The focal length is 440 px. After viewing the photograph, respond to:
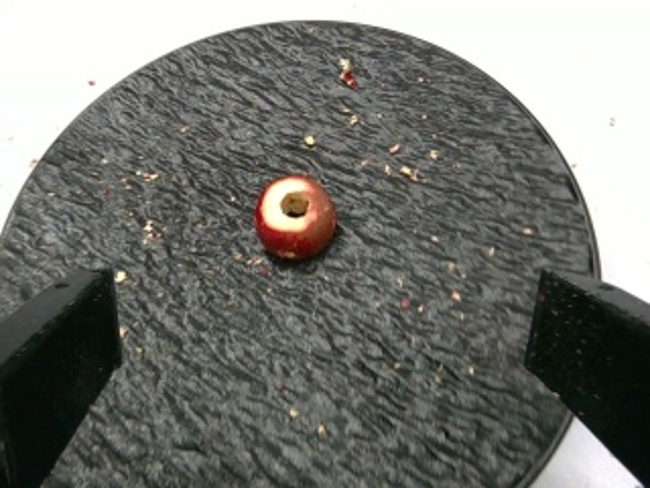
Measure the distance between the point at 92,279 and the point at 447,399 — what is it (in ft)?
0.34

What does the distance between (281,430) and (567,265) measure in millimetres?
102

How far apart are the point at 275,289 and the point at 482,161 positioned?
0.09m

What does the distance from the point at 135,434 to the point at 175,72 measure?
151 millimetres

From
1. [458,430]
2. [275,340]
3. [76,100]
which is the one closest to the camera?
[458,430]

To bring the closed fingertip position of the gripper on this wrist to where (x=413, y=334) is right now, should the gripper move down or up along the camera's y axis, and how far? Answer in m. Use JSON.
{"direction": "down", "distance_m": 0.021}

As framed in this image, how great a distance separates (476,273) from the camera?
0.494 feet

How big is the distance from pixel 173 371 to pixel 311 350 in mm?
48

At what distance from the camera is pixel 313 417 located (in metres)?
0.14

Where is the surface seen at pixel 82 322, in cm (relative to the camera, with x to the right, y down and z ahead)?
(-4.1, 1.3, 7.0)

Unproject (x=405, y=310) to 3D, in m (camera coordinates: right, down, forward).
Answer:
(0.026, 0.022, 0.151)

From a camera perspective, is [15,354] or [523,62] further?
[523,62]

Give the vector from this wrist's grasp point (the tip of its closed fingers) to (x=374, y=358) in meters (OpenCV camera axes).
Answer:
(0.018, 0.029, 0.032)

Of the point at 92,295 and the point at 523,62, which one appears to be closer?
the point at 92,295

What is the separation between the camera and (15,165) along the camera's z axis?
206 millimetres

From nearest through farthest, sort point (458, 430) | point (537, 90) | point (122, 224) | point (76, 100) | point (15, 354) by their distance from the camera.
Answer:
1. point (15, 354)
2. point (458, 430)
3. point (122, 224)
4. point (537, 90)
5. point (76, 100)

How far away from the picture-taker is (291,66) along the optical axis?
19.2cm

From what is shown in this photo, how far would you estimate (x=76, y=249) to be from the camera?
16.6cm

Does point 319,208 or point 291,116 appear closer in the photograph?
point 319,208

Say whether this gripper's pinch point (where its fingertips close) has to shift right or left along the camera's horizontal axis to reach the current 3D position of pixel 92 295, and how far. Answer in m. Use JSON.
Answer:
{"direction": "left", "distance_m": 0.039}

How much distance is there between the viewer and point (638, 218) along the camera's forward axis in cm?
17.0

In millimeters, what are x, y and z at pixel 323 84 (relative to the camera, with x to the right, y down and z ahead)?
(-1, -68, 189)

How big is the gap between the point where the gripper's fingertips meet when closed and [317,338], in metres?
0.04

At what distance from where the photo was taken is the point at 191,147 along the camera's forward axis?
7.29 inches

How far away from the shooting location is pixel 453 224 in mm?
159

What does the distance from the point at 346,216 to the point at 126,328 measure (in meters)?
0.09

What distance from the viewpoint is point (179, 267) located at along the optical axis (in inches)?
6.52
